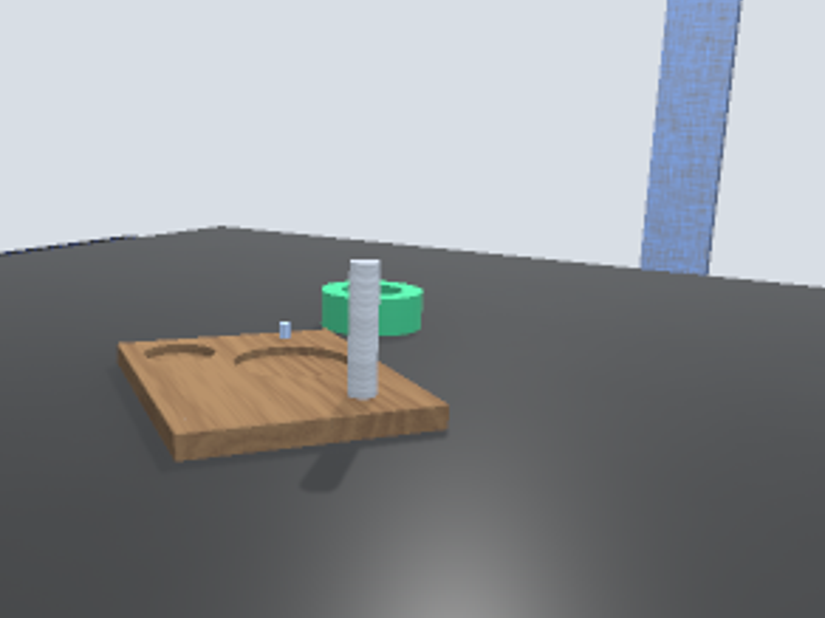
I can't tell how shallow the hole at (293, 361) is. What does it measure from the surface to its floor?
0.4 cm
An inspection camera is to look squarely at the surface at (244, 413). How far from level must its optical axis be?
89°
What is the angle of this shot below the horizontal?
12°
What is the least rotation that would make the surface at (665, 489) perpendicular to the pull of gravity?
0°
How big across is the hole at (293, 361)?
4.8 cm
